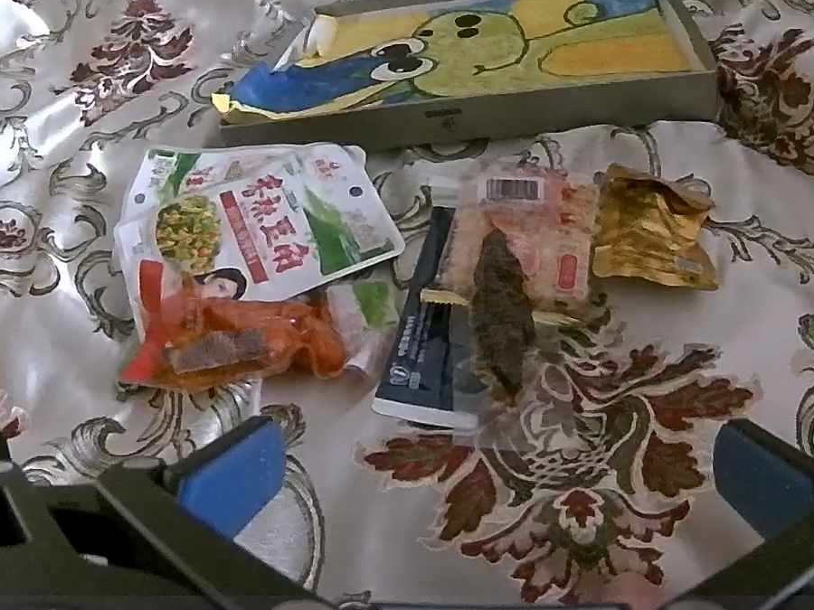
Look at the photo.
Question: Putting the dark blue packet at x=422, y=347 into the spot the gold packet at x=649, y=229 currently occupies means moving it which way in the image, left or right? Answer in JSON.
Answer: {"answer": "right"}

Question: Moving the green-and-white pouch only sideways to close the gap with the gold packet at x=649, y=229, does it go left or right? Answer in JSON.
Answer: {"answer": "right"}

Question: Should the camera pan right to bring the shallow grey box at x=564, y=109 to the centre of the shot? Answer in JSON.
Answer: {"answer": "yes"}

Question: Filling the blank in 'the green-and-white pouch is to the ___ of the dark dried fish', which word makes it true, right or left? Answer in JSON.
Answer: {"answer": "left"}

